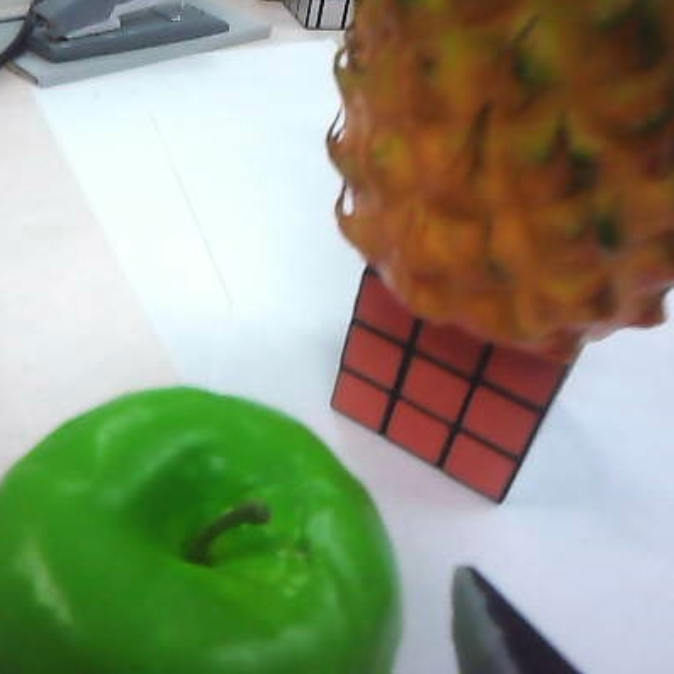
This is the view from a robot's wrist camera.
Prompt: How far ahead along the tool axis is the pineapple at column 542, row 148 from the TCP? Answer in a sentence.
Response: The along-axis distance from the fingertips to the pineapple at column 542, row 148 works out to 7.6 centimeters.

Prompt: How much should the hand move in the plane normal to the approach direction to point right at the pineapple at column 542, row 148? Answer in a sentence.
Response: To center the pineapple at column 542, row 148 on the tool axis, the gripper moves 6.9 centimeters right and 2.8 centimeters up.

